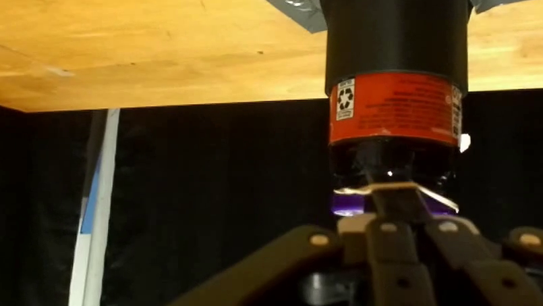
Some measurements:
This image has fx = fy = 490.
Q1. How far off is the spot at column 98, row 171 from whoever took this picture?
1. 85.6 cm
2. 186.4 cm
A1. 1

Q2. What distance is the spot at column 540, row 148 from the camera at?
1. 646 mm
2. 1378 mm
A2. 1

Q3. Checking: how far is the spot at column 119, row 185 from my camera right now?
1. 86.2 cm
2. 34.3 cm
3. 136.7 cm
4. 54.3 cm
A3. 1

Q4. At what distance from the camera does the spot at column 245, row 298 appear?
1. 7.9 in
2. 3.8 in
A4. 2

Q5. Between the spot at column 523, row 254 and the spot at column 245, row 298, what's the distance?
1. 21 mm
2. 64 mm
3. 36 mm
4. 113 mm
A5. 2

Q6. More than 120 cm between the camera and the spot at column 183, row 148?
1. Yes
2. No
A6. 2

